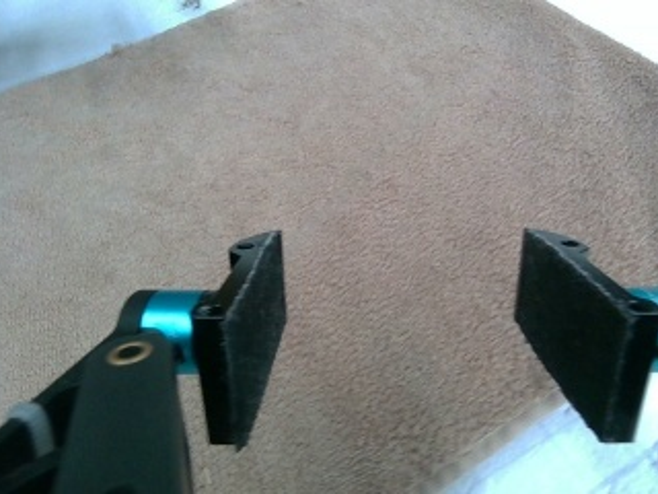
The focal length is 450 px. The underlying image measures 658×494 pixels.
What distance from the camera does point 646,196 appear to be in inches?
7.81

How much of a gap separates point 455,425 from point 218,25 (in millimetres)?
326

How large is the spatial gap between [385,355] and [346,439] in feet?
0.11

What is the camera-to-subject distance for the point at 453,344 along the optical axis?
0.17 metres

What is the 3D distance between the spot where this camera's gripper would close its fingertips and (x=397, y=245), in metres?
0.10

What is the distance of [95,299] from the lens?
213 mm

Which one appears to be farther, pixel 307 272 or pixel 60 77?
pixel 60 77

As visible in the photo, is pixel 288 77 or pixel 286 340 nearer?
pixel 286 340

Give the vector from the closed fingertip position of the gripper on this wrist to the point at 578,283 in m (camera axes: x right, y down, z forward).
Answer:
(0.031, 0.000, -0.032)

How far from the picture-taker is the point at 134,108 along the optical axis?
0.979ft

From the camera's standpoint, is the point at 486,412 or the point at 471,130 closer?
the point at 486,412

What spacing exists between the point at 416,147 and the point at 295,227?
0.262ft

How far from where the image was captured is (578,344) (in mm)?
80

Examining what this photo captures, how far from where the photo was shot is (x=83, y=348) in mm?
198

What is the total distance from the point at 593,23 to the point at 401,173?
0.18 m

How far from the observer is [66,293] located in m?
0.22

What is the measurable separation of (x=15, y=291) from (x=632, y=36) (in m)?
0.37

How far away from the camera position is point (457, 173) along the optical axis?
22.4 cm

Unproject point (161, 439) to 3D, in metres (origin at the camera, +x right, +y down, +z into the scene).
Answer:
(-0.019, 0.022, 0.052)

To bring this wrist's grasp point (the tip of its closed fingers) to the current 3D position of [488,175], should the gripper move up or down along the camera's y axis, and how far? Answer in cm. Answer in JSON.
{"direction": "up", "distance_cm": 4.2}

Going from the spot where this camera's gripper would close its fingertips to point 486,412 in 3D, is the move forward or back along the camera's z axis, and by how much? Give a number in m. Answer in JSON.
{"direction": "forward", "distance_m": 0.046}

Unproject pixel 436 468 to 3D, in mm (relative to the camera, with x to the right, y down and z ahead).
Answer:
(37, 75, 150)

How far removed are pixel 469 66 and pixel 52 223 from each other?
25.6 cm

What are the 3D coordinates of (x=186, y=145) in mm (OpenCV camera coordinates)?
(-84, -60, 269)

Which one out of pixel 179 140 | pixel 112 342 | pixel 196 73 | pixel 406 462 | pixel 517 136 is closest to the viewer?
pixel 112 342

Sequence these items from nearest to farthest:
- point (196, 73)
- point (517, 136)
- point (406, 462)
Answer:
point (406, 462) → point (517, 136) → point (196, 73)

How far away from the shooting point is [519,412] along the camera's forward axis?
0.511 feet
